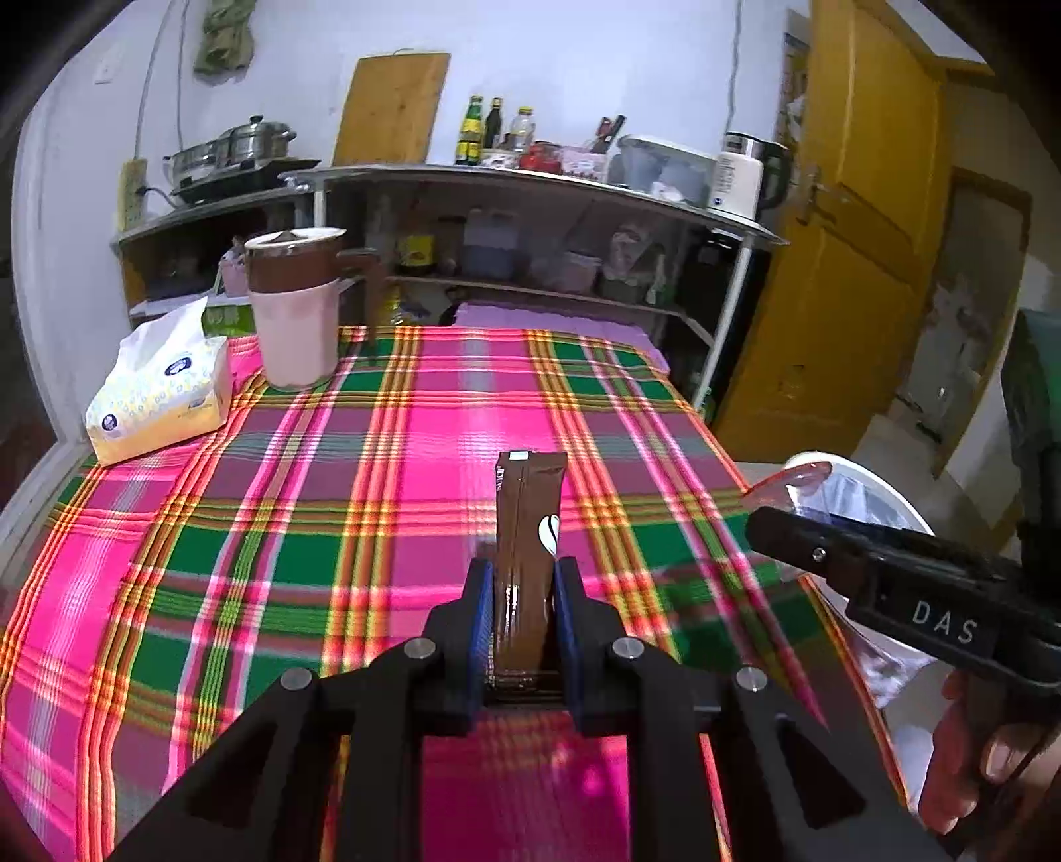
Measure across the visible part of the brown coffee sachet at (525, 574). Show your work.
True span ≈ 1.7 cm
Edge pixels: (494, 573), (552, 575)
Apparent span = √((552 - 494)² + (575 - 573)²) = 58 px
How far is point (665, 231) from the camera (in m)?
1.10
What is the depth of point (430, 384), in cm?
35.2
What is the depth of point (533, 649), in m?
0.10
